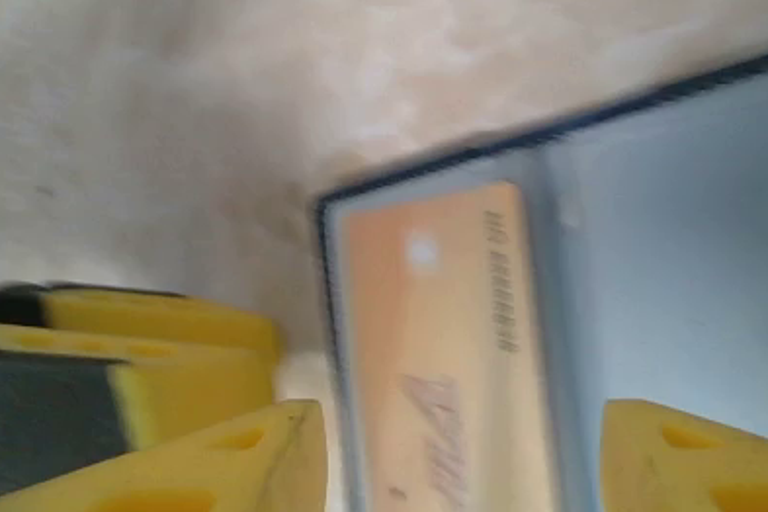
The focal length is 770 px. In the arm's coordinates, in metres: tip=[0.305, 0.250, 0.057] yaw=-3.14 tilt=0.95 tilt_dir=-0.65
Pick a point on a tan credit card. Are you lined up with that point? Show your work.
Tan credit card: at (462, 495)
Going straight down, the gripper lands at: (679, 375)
Offset right in the image ≈ -0.043 m
Offset up in the image ≈ -0.029 m
Image right, in the arm's axes = (cos(yaw), sin(yaw)) = (cos(-3.14), sin(-3.14)) = (-1.000, -0.002)
Image up, in the arm's axes = (-sin(yaw), cos(yaw)) = (0.002, -1.000)
Move = offset right * image right + offset up * image up = -0.043 * (-1.000, -0.002) + (-0.029) * (0.002, -1.000) = (0.043, 0.029) m
New position = tip + move = (0.305, 0.250) + (0.043, 0.029) = (0.348, 0.279) m
Distance to move = sqrt(0.043^2 + 0.029^2) = 0.052 m
Lined up (within 0.02 m)? 0.052 >= 0.02, so no
